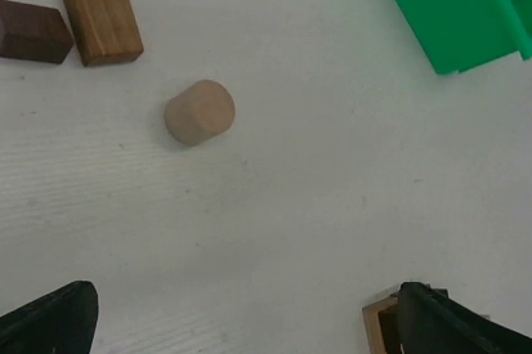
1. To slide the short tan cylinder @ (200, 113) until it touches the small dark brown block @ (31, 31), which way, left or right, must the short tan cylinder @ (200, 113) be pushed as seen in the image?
Left.
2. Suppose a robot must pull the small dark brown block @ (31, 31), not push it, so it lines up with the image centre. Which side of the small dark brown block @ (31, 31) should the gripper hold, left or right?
Right.
